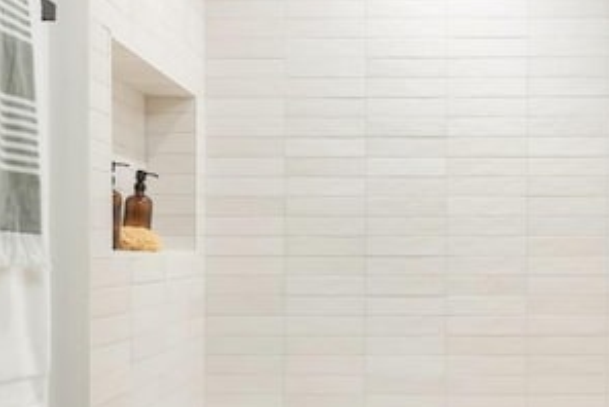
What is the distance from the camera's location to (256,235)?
3.16 metres

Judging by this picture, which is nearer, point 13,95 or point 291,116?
point 13,95

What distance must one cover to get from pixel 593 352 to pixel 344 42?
1240 millimetres

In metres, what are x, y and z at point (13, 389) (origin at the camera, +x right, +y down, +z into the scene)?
(-0.44, 0.29, 1.60)

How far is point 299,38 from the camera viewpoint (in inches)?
124

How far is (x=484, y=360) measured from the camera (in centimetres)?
306

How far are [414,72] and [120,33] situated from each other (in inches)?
42.4

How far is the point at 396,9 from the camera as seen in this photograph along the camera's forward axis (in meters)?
3.11

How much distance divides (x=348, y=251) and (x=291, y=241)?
0.18 meters

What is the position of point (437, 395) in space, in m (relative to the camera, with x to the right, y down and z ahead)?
(0.41, 0.60, 3.08)

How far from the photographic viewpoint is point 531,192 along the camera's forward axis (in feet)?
10.00

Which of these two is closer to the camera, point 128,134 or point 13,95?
point 13,95

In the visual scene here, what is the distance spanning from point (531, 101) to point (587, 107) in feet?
0.57

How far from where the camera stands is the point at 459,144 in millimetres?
3073

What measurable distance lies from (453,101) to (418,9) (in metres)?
0.31

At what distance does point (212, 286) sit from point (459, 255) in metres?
0.77

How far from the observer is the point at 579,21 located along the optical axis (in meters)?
3.04

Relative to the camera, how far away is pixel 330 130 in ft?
10.3

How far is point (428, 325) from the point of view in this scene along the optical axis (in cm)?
308

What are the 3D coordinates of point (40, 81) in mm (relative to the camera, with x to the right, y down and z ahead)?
(-459, -215, 1842)
